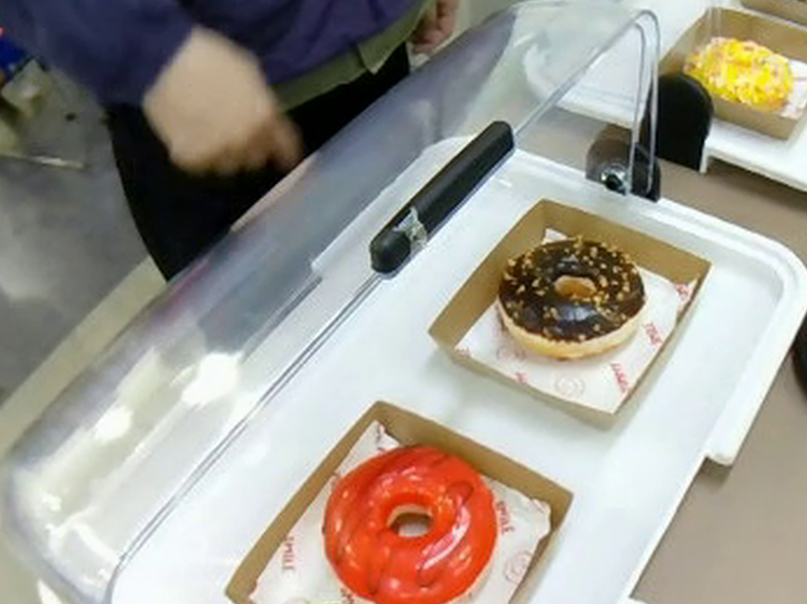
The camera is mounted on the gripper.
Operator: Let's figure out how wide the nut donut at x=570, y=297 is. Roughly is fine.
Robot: Close to 0.09 m.
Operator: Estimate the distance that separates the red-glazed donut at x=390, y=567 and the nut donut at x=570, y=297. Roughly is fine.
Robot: Close to 0.21 m.
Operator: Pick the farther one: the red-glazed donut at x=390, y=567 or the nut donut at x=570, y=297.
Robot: It would be the nut donut.
